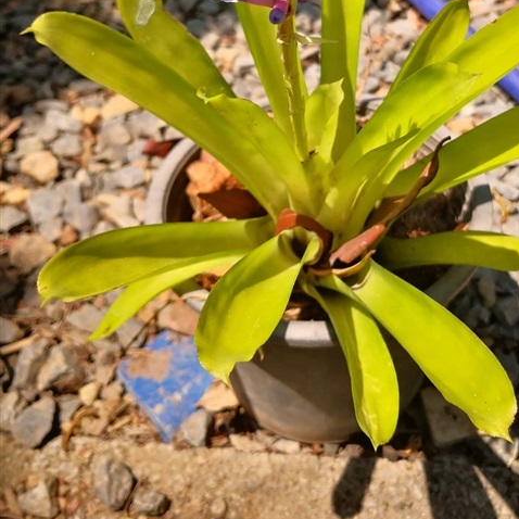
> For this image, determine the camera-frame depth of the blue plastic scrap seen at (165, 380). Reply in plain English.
The range from the camera to the blue plastic scrap seen at (165, 380) is 86.9 centimeters.
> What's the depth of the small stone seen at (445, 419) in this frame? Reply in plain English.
The small stone seen at (445, 419) appears at a camera distance of 82.8 centimeters.
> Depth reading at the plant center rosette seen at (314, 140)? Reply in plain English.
Along the camera's viewing axis, the plant center rosette seen at (314, 140) is 73.9 centimeters out.
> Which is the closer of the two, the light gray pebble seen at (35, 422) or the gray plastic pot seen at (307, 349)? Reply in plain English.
Looking at the light gray pebble seen at (35, 422) and the gray plastic pot seen at (307, 349), what sits nearer the lens is the gray plastic pot.
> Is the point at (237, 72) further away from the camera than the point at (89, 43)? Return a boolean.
true
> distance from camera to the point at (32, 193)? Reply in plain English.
Looking through the camera, the point at (32, 193) is about 98.5 centimeters away.
